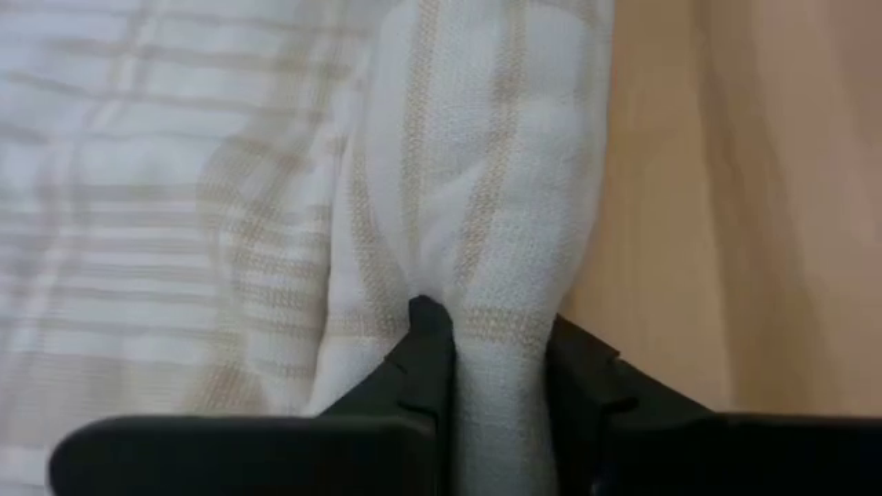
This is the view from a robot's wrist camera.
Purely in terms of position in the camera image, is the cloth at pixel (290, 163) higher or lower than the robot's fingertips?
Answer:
higher
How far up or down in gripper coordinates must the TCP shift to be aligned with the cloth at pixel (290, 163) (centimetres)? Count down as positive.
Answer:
-3.5
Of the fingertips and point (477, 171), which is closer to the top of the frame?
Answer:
point (477, 171)
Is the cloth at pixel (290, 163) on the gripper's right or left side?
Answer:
left
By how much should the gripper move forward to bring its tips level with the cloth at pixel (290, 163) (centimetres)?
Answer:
4.0
